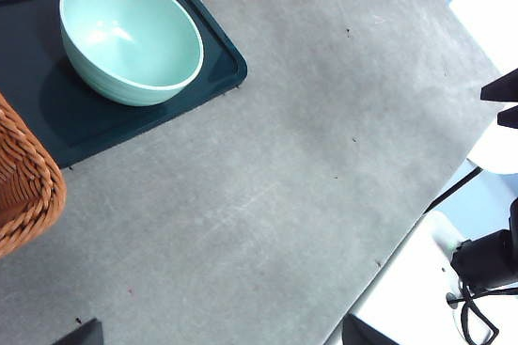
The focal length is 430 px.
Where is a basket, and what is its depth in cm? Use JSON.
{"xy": [3, 183], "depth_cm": 28.6}
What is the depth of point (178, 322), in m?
0.340
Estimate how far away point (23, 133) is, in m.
0.271
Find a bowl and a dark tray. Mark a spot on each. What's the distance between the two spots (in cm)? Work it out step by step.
Bowl: at (136, 51), depth ≈ 41.5 cm
Dark tray: at (11, 37), depth ≈ 36.3 cm
Difference in the image plane ≈ 9.5 cm
Depth difference = 41.5 − 36.3 = 5.2 cm
Straight-line distance = √(difference in the image plane² + depth difference²) = √(9.5² + 5.2²) = 10.8 cm
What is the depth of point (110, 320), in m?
0.317
